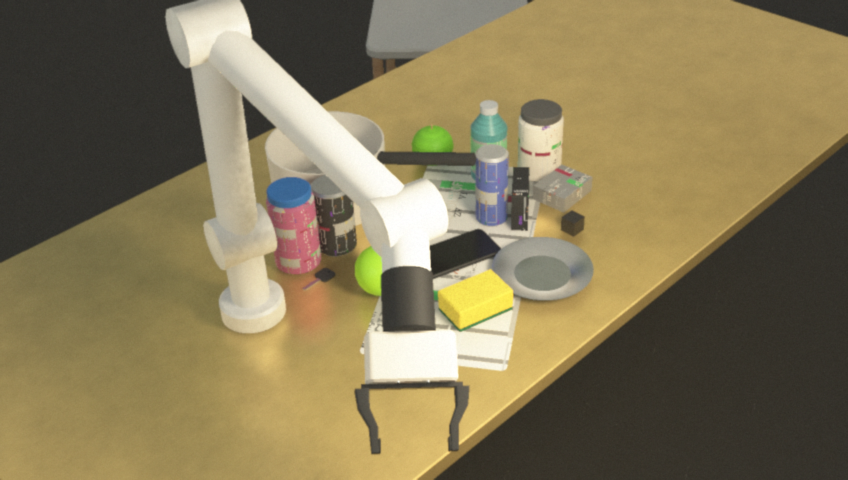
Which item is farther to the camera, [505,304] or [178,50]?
[505,304]

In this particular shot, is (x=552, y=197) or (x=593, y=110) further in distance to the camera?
(x=593, y=110)

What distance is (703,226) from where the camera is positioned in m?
1.699

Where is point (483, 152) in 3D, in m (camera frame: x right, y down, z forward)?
(0.095, -0.140, 1.653)

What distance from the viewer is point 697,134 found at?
1.926m

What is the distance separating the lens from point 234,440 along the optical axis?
1.364 meters

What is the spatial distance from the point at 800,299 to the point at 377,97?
1221 millimetres

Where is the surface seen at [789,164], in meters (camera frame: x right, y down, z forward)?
(0.650, -0.134, 1.836)

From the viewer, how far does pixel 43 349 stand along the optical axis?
1518 mm

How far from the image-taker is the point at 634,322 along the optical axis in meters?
2.522

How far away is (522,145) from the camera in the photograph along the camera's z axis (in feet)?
5.856

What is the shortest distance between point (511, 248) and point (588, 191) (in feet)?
0.724

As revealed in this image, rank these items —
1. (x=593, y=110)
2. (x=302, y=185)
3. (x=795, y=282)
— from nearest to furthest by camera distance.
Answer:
1. (x=302, y=185)
2. (x=593, y=110)
3. (x=795, y=282)

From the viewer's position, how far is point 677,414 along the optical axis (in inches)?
89.71

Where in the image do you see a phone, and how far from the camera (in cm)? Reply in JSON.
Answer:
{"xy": [461, 252], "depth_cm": 165.3}

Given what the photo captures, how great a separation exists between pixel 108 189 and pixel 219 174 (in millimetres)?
1822

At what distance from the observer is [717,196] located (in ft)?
5.792

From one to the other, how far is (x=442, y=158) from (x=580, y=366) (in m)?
0.933

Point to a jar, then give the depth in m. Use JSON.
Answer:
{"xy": [294, 225], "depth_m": 1.571}
